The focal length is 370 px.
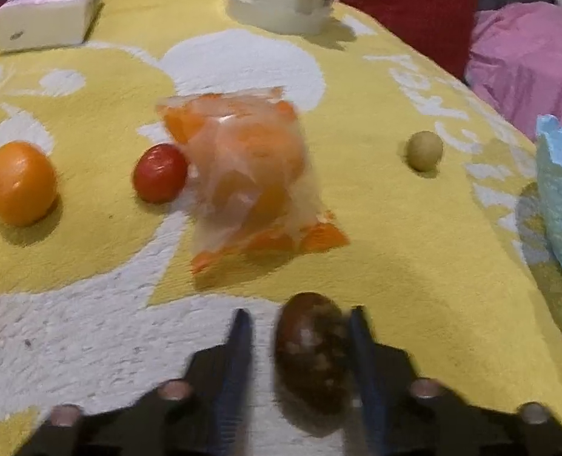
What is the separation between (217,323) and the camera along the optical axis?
0.464 feet

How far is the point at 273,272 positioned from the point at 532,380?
5.55 inches

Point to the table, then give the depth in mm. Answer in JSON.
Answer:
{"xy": [0, 398], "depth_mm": 98}

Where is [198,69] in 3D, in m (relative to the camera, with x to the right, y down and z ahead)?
(-0.065, -0.123, 0.267)

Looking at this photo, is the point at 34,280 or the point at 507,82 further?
the point at 507,82

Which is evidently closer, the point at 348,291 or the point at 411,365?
the point at 411,365

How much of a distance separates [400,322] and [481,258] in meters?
0.076

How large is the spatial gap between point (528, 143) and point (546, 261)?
7.61 inches

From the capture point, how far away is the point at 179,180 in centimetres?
17.0

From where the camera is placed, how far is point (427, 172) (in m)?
0.239

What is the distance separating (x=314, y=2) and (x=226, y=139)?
0.952 feet

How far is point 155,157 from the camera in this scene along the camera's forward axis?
0.165 m

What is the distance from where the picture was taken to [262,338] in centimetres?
14.1

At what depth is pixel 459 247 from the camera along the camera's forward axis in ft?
0.644

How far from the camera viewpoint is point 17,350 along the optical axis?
11.3 cm

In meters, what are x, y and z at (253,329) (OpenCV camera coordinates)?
(-0.011, 0.040, 0.143)

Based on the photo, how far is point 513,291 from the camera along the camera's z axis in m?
0.181

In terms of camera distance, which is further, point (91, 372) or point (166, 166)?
point (166, 166)

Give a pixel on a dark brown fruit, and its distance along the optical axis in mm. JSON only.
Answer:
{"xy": [312, 356], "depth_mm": 107}
